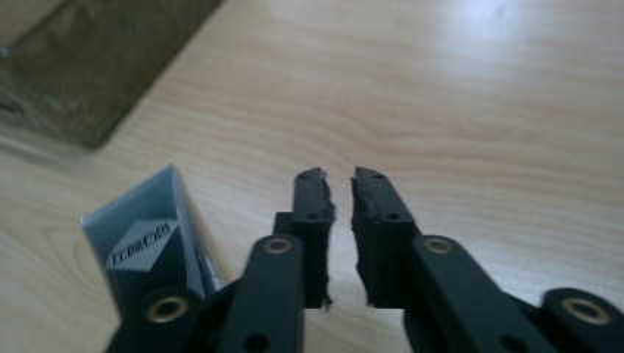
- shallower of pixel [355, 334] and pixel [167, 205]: Pixel [355, 334]
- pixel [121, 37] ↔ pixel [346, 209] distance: 19.2 cm
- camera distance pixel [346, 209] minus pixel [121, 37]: -4.5 cm
